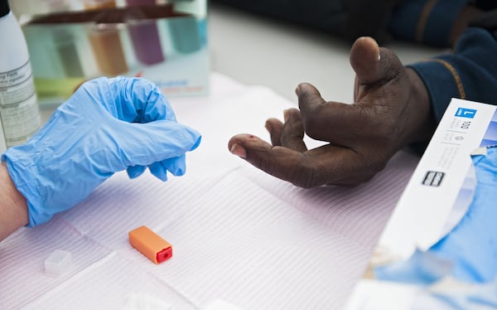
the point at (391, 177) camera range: 66.8 centimeters
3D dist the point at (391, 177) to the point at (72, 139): 24.9 centimeters
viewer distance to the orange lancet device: 58.8 centimeters
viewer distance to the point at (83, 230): 61.6 centimeters
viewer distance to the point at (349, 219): 62.3 centimeters
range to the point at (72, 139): 59.3 centimeters
